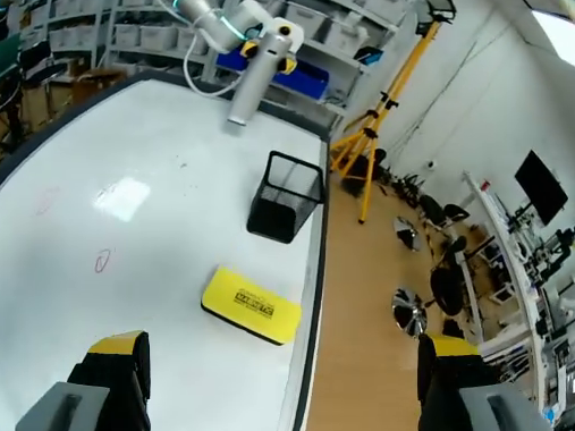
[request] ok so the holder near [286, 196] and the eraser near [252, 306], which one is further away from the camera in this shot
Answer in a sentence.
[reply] The holder is the farther one.
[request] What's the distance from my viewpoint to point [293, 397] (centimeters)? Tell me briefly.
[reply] 21.2cm or so.
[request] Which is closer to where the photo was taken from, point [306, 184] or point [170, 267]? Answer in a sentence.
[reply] Point [170, 267] sits closer.
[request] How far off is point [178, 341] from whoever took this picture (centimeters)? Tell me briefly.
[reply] Approximately 20.9cm.
